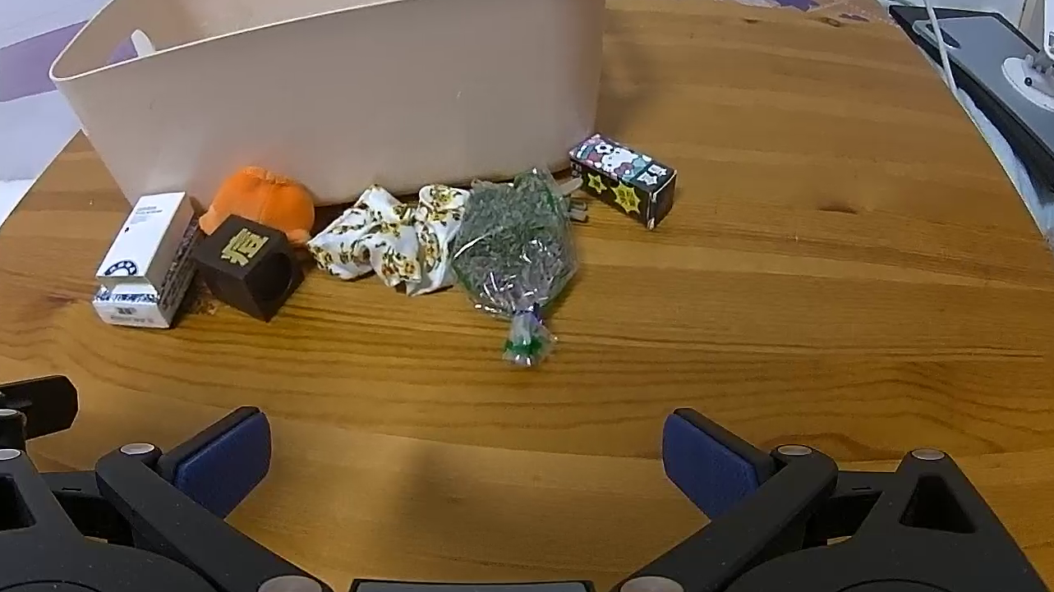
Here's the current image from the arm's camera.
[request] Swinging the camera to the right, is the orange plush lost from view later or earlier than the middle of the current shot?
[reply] earlier
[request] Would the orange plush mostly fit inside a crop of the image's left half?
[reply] yes
